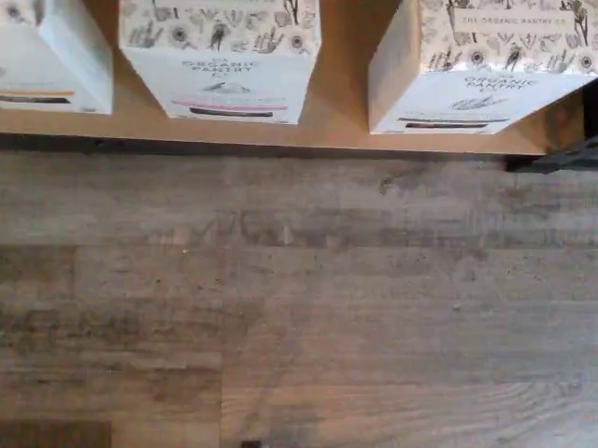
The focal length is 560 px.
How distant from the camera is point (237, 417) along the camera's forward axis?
57.4 cm

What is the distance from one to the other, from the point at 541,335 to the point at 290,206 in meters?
0.304

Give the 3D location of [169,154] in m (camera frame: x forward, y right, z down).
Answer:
(0.586, -0.143, -0.083)

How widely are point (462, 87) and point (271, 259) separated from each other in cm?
27.9

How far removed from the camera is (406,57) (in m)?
0.375

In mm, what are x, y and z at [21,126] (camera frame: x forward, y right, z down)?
(509, -257, -97)

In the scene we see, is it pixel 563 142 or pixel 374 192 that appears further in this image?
pixel 374 192

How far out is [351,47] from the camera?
53.8cm

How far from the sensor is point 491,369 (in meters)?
0.602

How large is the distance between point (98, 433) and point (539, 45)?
1.694 feet

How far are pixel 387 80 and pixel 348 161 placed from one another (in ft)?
0.556

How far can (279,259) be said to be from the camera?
59.0cm

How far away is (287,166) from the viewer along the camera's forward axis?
0.598 meters

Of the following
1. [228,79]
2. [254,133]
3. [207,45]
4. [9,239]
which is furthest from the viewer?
[9,239]

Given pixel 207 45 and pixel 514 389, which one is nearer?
pixel 207 45

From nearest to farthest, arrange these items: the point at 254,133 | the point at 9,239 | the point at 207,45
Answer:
1. the point at 207,45
2. the point at 254,133
3. the point at 9,239

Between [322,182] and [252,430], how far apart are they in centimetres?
26.6

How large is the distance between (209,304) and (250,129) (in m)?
0.185

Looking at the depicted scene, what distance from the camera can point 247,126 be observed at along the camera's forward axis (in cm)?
52.3

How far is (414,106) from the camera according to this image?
431 mm

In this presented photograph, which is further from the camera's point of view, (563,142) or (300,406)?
(300,406)

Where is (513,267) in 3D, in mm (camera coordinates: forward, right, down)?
(612, 223, 36)

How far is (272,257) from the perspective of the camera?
0.589 meters
